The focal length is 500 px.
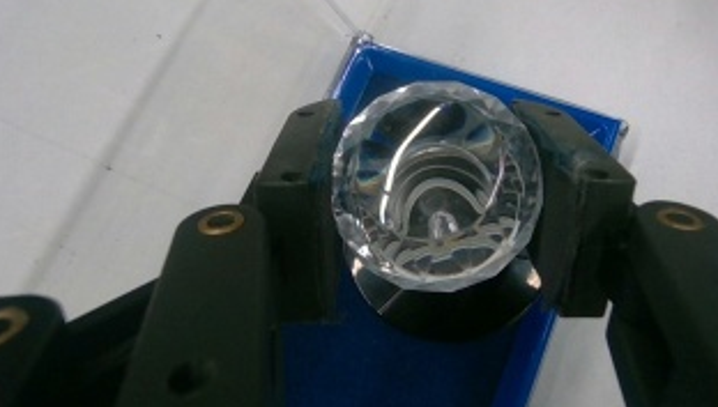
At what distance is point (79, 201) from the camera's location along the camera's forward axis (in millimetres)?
182

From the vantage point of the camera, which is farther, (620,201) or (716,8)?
(716,8)

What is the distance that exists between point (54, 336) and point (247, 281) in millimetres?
22

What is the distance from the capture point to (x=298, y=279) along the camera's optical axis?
0.09 meters

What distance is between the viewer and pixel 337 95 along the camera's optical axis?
15.1 cm

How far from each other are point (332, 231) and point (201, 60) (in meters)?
0.12

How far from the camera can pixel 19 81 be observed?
7.91 inches

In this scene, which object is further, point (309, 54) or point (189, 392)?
point (309, 54)

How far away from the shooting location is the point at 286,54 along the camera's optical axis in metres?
0.18

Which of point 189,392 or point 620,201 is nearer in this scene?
point 189,392

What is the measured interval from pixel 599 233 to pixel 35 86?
0.21 meters

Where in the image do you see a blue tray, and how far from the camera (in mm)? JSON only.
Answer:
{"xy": [373, 385], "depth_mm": 133}

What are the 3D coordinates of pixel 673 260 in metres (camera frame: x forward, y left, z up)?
(0.065, -0.043, -0.008)

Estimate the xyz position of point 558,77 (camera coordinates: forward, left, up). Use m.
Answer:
(0.157, -0.066, 0.042)

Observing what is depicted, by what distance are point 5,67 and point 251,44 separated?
10.1 centimetres

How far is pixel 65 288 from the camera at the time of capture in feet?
0.57

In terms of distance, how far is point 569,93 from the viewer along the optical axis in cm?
15.5

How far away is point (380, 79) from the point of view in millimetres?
154

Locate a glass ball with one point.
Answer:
(438, 187)
